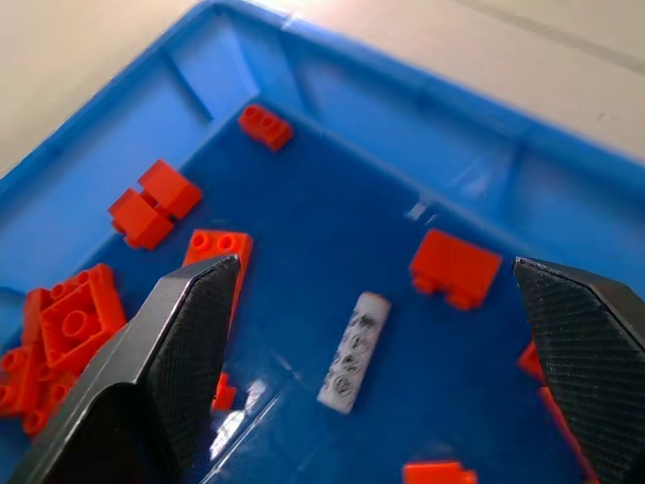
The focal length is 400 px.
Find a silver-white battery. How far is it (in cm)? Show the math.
Location: (341, 385)
Opposite edges: (332, 408), (377, 294)
Apparent size = sqrt((377 - 332)^2 + (408 - 294)^2) = 123 px
True size: about 4.8 cm
Depth = focal length * true size / apparent size = 400 * 4.8 / 123 = 15.6 cm
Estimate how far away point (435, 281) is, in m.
0.158
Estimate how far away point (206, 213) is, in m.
0.215
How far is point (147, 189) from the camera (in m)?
0.222
